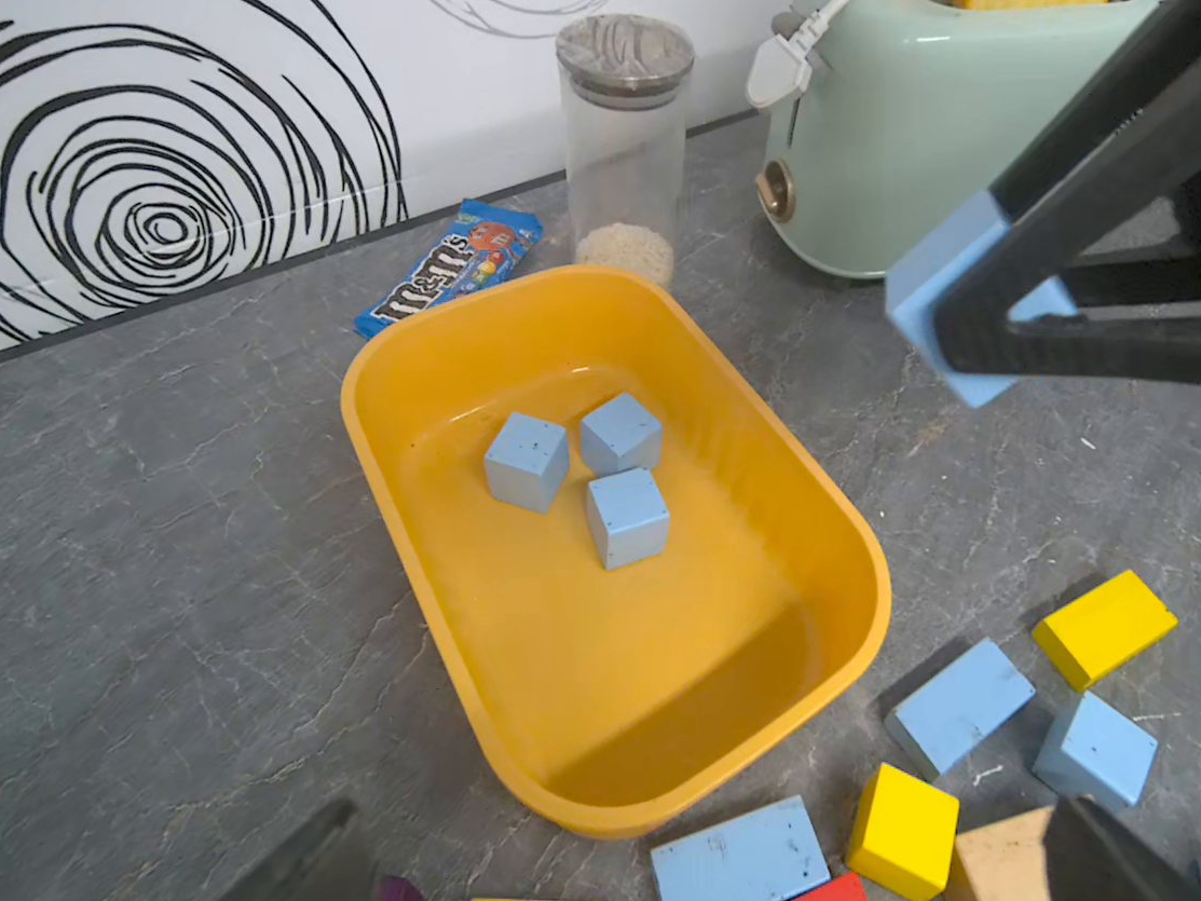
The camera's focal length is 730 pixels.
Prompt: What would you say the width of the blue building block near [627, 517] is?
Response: 3.5 cm

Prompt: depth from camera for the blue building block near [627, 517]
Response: 32.7 cm

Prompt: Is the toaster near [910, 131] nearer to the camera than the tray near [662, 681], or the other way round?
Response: The tray

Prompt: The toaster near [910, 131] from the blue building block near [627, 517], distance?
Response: 26.0 cm

